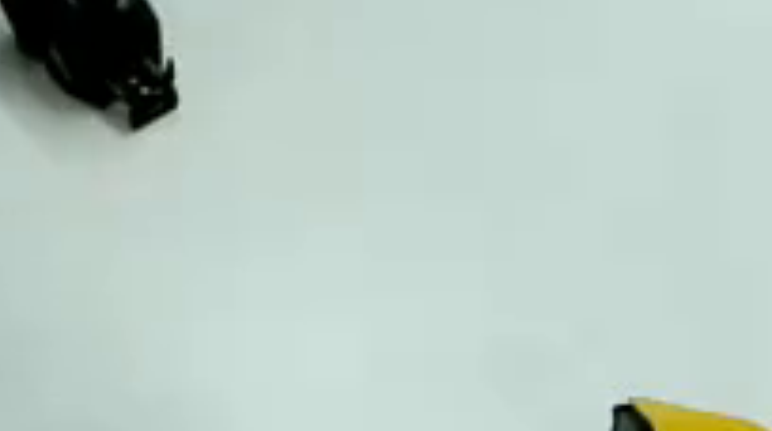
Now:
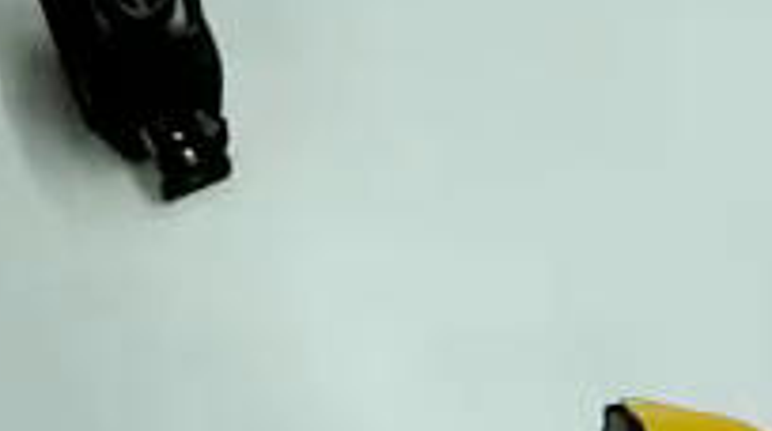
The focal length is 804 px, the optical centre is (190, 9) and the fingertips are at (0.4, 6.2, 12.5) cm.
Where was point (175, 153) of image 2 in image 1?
[135, 92]
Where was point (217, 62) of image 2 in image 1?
[155, 22]
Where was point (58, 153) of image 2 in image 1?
[37, 110]
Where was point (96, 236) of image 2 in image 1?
[85, 160]
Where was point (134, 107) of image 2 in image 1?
[100, 64]
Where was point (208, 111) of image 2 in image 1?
[153, 58]
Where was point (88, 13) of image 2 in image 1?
out of view
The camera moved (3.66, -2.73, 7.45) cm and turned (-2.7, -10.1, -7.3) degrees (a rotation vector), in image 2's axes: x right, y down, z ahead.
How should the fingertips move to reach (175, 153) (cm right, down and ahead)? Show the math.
Same point in image 1: (135, 92)
Lens distortion: small
Without the rotation = (135, 92) rotated by (2.7, 10.1, 7.3) degrees = (269, 55)
Disparity in y = 55 − 153 = -98 px
Pixels from centre = 55 − 9 = 46 px
Depth = (focal length × move down − pixels from centre × move ahead) / disparity = (804 × (-2.73) − 46 × 7.45) / (-98) = (-2194.92 − 342.7) / (-98) = -2537.62 / (-98) = 25.9 cm
Right of the camera = (x − centre x) × depth / focal length = (175 − 190) × 25.9 / 804 = -0.5 cm
Down from the camera = (y − centre y) × depth / focal length = (153 − 9) × 25.9 / 804 = 4.6 cm
Offset = (right, down, depth) − fingertips = (-0.5, 4.6, 25.9) − (0.4, 6.2, 12.5) = (-0.9, -1.6, 13.4) cm
If I closed now, would that point be between the fingertips? no
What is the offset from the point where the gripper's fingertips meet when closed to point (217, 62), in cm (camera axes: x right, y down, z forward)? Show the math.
Same point in image 1: (155, 22)
Lens distortion: small
Without the rotation = (155, 22) rotated by (2.7, 10.1, 7.3) degrees = (298, -11)
Disparity in x = 298 − 217 = 81 px
Pixels from centre = 298 − 190 = 108 px
Depth = (focal length × move right − pixels from centre × move ahead) / disparity = (804 × 3.66 − 108 × 7.45) / 81 = (2942.64 − 804.6) / 81 = 2138.04 / 81 = 26.4 cm
Right of the camera = (x − centre x) × depth / focal length = (217 − 190) × 26.4 / 804 = 0.9 cm
Down from the camera = (y − centre y) × depth / focal length = (62 − 9) × 26.4 / 804 = 1.7 cm
Offset = (right, down, depth) − fingertips = (0.9, 1.7, 26.4) − (0.4, 6.2, 12.5) = (0.5, -4.5, 13.9) cm
If I closed now, would that point be between the fingertips? no
